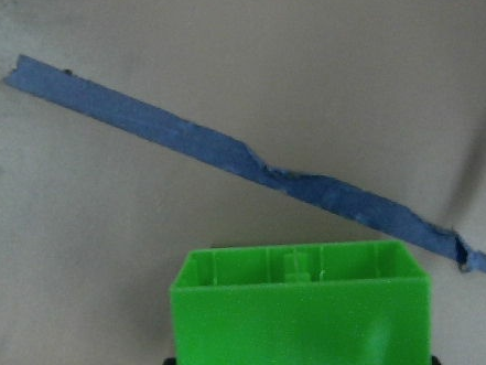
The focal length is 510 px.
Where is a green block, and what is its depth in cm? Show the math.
Pixel: (294, 334)
Edges: (177, 357), (429, 344)
Size in the image = sqrt((429 - 177)^2 + (357 - 344)^2) = 252 px
True size ≈ 6.3 cm
Depth = focal length * true size / size in the image = 510 * 6.3 / 252 = 12.8 cm
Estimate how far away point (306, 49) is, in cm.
14.8
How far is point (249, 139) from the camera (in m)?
0.15
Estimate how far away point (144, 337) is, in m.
0.17
